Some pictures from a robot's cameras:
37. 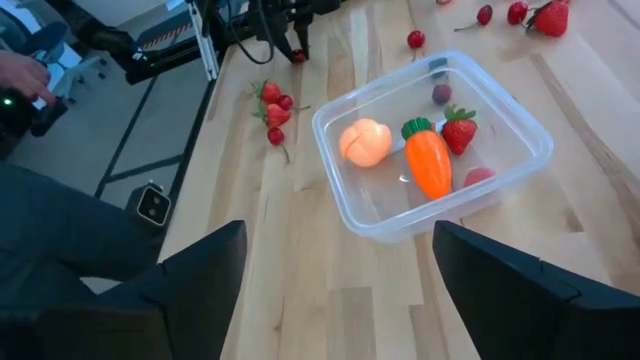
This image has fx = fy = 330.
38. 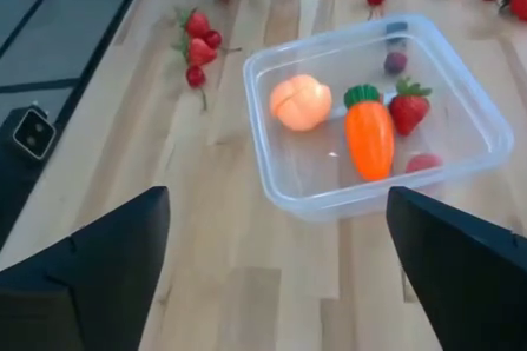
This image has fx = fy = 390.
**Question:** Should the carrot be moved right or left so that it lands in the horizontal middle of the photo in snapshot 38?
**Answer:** Left.

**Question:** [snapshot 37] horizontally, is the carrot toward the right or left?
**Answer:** Right.

